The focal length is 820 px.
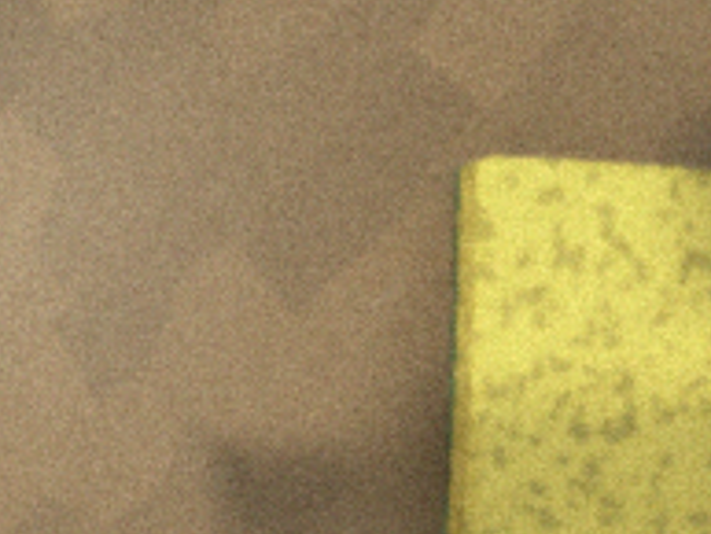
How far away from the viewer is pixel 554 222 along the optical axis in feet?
0.469

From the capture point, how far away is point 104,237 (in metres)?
0.170

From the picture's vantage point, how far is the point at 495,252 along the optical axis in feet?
0.469

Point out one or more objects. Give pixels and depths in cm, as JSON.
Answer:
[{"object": "sponge", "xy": [602, 388], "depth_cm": 14.6}]

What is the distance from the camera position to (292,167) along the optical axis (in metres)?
0.170

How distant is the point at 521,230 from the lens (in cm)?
14.3

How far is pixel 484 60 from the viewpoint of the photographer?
0.555ft
